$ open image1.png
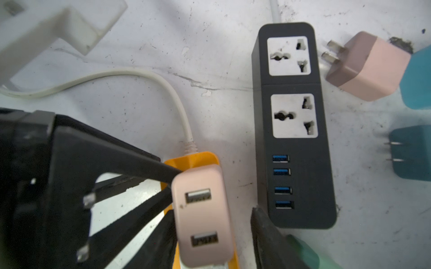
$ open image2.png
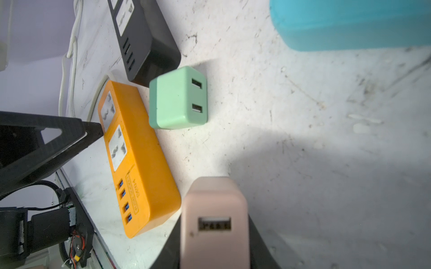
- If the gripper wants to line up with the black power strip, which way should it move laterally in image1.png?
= right
